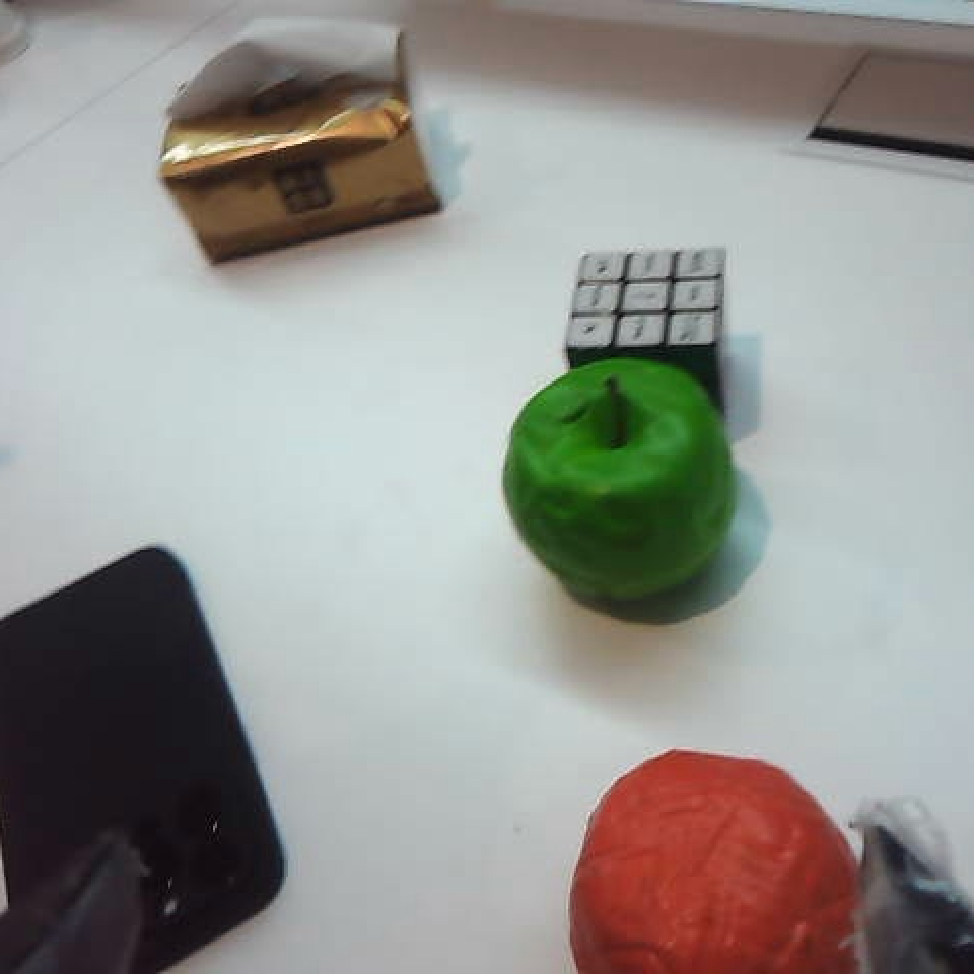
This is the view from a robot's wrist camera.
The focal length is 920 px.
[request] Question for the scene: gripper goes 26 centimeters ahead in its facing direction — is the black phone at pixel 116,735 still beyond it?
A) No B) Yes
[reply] A
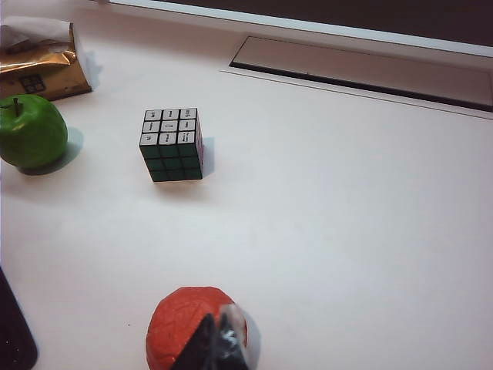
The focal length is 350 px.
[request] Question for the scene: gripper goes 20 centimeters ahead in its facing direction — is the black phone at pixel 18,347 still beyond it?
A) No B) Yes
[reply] A
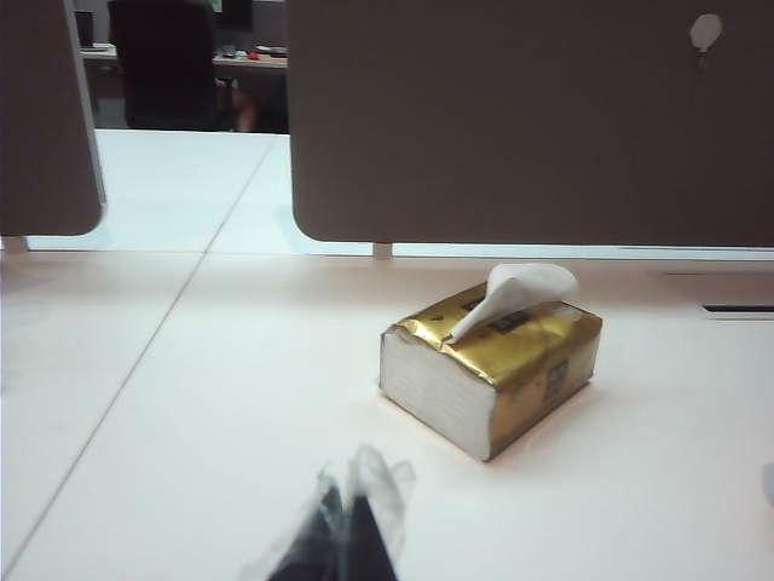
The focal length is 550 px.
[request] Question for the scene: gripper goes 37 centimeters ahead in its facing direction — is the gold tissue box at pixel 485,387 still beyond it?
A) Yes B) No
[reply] B
